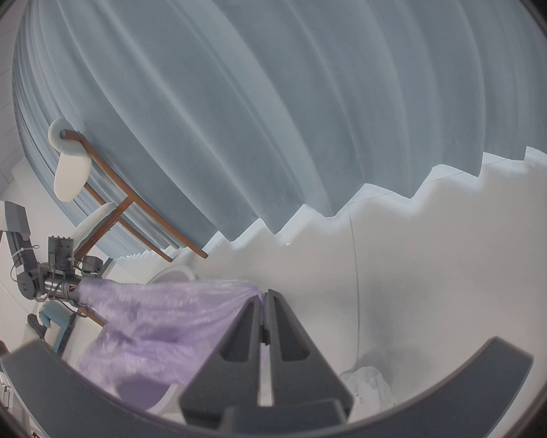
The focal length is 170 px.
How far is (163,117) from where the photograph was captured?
0.368 m

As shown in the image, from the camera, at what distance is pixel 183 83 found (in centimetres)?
26.0

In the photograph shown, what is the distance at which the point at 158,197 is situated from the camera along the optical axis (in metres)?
0.530

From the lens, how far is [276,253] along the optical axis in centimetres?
48.0

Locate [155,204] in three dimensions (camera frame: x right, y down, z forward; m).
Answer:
(-0.437, -0.050, 0.532)

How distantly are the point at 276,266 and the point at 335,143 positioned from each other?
339mm

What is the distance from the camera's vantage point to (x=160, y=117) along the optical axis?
1.189 ft

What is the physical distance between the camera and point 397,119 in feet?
0.747

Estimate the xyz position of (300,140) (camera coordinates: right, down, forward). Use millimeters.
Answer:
(54, -151, 300)

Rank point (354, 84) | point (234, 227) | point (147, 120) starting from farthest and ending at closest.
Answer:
1. point (234, 227)
2. point (147, 120)
3. point (354, 84)

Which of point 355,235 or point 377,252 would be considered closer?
point 377,252

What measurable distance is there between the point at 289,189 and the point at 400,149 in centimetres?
29.3

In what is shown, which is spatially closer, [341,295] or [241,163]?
[341,295]

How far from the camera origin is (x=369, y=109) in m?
0.265

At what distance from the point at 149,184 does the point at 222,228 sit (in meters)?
0.316

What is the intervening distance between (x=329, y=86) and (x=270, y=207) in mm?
330

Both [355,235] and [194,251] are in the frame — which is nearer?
[355,235]

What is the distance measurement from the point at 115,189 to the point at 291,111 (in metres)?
0.806

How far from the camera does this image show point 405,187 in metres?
0.318

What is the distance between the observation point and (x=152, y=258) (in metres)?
1.034

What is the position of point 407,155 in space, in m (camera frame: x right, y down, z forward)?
(0.266, -0.122, 0.261)

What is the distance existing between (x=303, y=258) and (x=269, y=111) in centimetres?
34.1

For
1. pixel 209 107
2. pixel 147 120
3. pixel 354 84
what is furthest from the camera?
pixel 147 120
